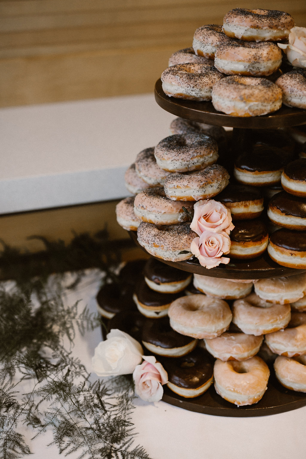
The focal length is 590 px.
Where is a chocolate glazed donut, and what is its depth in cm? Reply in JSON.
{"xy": [165, 339], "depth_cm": 80.8}
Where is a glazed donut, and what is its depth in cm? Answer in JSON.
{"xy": [258, 24], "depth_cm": 66.9}
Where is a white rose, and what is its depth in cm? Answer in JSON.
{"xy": [117, 355], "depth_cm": 80.1}
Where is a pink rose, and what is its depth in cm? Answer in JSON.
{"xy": [149, 379], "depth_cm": 78.2}
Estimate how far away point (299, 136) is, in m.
0.84
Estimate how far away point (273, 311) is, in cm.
78.4
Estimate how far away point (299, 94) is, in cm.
65.6
